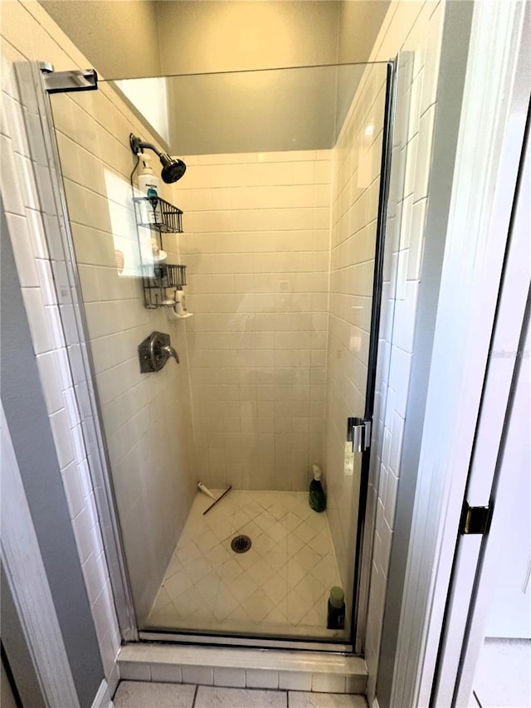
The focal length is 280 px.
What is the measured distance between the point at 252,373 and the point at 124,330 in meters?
0.85

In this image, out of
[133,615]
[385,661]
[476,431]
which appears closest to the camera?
[476,431]

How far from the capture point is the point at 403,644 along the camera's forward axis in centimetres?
71

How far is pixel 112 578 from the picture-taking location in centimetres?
101

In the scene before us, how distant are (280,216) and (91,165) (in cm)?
93

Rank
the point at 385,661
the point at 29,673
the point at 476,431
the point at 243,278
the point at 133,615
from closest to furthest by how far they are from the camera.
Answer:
1. the point at 476,431
2. the point at 29,673
3. the point at 385,661
4. the point at 133,615
5. the point at 243,278

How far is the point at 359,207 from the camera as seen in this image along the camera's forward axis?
102cm

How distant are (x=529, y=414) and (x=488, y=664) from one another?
127 cm

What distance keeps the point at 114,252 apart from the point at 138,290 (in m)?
0.19

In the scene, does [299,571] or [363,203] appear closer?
[363,203]

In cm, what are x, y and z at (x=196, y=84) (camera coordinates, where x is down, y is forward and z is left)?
(-121, 125, 31)

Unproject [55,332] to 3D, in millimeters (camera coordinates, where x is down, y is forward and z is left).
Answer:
(-59, 765, 575)

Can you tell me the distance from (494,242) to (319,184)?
4.27 feet

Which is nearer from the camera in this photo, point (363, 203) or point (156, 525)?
point (363, 203)

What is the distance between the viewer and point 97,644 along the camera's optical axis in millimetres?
924

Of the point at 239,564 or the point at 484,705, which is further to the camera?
the point at 239,564

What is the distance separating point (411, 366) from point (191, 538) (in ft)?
5.13

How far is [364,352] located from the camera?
95cm

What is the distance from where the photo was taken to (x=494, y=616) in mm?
1098

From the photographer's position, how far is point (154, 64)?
136 cm

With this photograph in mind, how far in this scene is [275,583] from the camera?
1.34 meters

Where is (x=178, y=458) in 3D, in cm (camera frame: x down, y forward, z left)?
(60, 161, 50)

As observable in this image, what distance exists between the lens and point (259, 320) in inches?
66.2
